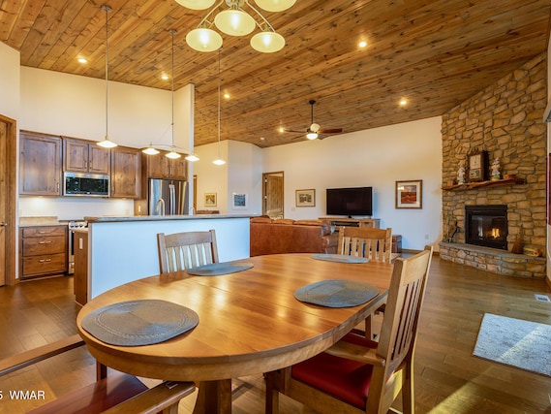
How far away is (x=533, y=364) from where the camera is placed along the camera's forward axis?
6.97 ft

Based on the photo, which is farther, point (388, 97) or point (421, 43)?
point (388, 97)

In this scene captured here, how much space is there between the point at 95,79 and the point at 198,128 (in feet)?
11.3

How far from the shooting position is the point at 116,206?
562 cm

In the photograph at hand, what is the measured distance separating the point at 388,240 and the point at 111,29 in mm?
4343

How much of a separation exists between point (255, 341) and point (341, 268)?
1.13 meters

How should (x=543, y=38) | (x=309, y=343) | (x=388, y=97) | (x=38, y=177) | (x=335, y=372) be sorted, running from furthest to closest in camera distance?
(x=388, y=97), (x=38, y=177), (x=543, y=38), (x=335, y=372), (x=309, y=343)

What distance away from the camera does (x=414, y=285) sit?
3.86ft

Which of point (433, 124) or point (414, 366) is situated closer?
point (414, 366)

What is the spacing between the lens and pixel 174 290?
4.56 feet

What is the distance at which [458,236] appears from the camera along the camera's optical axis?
6.17 metres

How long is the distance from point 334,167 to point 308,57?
176 inches

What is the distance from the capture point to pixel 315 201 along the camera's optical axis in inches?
361

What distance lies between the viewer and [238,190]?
975 cm

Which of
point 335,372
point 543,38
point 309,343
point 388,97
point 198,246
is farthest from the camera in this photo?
point 388,97

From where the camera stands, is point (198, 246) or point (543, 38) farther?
point (543, 38)

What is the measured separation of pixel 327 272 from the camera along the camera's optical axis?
1.77 meters

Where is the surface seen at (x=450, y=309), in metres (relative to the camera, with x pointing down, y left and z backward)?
(1.14, -1.94, -3.21)

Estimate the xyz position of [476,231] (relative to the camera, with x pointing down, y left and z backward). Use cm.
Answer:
(48, -400, -575)

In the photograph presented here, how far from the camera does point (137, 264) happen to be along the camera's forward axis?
3.09 m

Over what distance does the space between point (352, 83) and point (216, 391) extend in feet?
18.1

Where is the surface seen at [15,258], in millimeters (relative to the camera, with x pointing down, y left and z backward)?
(746, 3782, -4244)

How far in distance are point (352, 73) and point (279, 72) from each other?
1.29 meters
